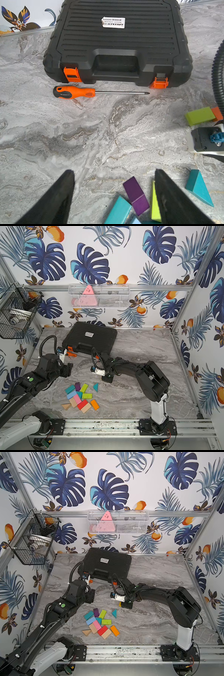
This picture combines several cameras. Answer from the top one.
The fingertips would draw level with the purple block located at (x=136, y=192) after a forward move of 84 millimeters.
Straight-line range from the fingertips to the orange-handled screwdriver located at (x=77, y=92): 268 millimeters.
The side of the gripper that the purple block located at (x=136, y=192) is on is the right.
